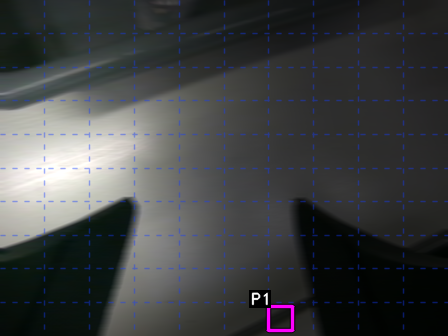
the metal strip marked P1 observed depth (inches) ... 15.0
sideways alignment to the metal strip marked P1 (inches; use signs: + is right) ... 3.3
